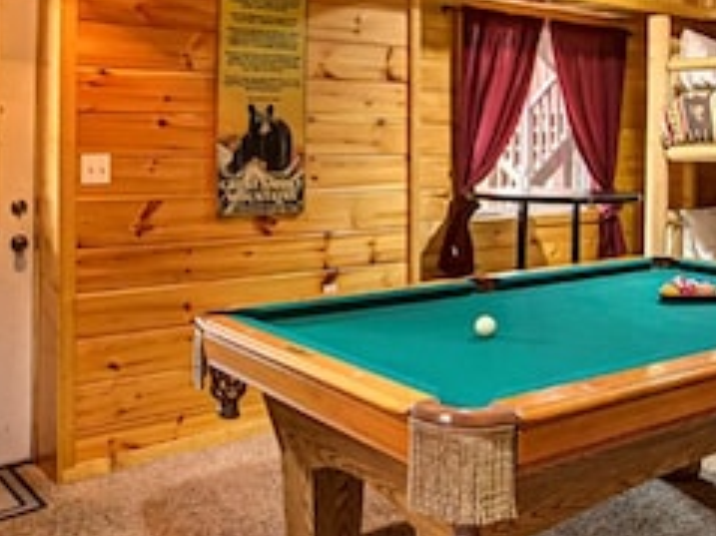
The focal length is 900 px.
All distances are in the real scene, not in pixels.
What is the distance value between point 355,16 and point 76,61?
4.34 feet

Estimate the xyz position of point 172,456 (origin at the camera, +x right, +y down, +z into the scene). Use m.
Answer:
(-0.74, 0.72, 3.74)

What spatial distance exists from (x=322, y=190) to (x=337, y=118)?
0.33 meters

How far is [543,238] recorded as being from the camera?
508cm

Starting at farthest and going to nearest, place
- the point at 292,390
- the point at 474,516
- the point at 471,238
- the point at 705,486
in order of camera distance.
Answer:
1. the point at 471,238
2. the point at 705,486
3. the point at 292,390
4. the point at 474,516

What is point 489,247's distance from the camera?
4863 mm

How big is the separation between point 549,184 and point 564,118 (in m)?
0.40

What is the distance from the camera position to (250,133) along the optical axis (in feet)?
12.3

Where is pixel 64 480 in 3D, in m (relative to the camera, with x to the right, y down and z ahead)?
(-1.07, 0.75, 3.47)

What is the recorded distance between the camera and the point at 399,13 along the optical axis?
4.16m

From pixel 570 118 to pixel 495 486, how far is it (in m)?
3.89

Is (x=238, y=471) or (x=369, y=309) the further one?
(x=238, y=471)

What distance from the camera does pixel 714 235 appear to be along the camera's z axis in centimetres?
481

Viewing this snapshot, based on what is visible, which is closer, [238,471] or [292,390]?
[292,390]

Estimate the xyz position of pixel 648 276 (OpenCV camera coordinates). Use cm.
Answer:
(109, 2, 341)

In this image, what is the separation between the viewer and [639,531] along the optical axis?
9.94ft

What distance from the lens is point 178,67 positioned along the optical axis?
3.57m

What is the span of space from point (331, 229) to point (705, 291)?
1.71 meters

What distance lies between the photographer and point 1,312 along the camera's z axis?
3.54m

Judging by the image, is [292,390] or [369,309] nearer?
[292,390]

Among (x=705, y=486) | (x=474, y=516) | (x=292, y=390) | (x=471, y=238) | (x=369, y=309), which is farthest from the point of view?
(x=471, y=238)

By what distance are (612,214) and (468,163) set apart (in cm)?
115

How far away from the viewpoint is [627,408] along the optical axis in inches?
73.8
